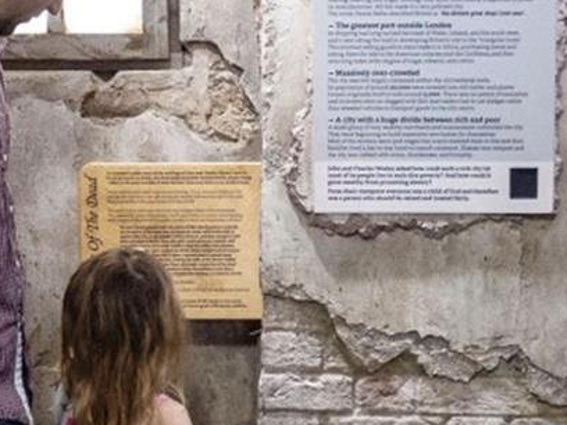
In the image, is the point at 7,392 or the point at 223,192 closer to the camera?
the point at 7,392

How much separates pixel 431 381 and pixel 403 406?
0.24 ft

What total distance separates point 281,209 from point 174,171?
0.27m

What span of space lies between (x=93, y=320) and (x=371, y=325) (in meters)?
0.53

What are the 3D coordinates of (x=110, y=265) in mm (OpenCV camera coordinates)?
(-313, 97, 2763)

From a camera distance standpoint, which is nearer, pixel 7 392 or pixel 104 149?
pixel 7 392

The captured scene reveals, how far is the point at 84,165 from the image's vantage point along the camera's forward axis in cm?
307

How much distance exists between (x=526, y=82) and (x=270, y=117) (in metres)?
0.47

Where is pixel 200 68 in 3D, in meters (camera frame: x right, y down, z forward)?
(-0.17, -0.29, 3.06)

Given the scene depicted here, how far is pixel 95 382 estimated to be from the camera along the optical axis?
2749 mm

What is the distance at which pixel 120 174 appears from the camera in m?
3.05

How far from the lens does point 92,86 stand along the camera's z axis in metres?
3.07

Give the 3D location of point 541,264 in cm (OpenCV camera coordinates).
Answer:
(48, 10, 287)

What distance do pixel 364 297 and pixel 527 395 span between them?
0.36m

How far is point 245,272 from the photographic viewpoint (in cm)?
304

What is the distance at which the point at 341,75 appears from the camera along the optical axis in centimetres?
282

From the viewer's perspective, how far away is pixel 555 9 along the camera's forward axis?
279cm

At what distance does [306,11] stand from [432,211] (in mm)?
439

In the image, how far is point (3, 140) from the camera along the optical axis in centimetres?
253

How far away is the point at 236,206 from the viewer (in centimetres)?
304
